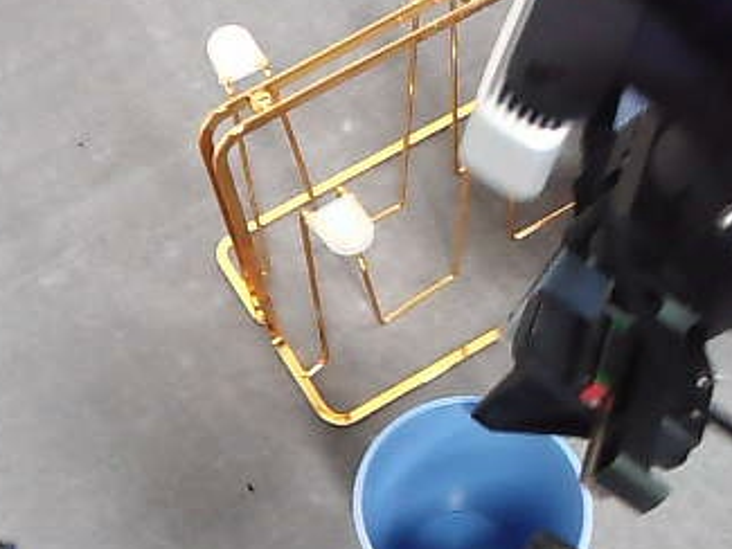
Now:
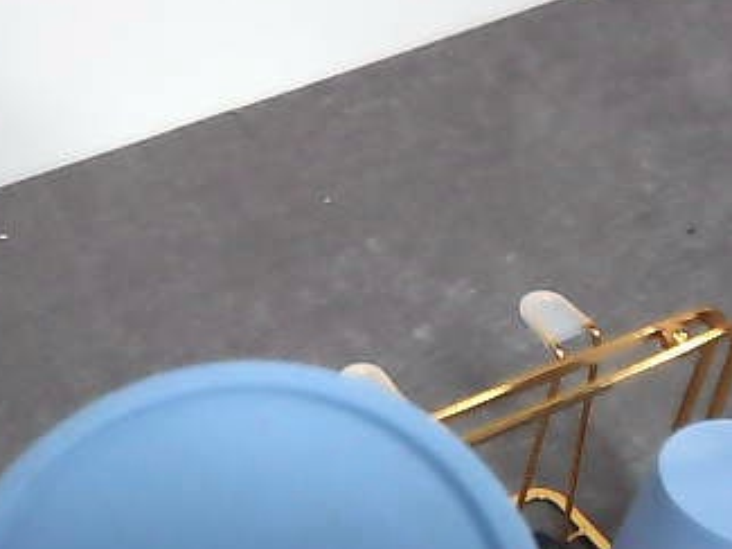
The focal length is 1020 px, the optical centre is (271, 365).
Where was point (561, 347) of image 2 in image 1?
out of view
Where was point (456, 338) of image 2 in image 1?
out of view
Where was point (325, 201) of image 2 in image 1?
out of view
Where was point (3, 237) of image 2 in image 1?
out of view
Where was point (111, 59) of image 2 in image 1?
out of view
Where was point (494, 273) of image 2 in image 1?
out of view
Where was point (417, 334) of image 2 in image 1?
out of view
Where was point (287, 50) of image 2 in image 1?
out of view
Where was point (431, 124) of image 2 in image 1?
out of view
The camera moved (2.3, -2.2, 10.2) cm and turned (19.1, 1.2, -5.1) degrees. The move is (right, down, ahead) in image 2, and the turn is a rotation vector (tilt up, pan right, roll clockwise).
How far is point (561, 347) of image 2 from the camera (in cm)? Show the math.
Match in image 1: out of view, so can't triangulate
Depth ≈ 38.2 cm
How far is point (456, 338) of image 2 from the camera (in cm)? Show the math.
Match in image 1: out of view, so can't triangulate
Depth ≈ 58.6 cm
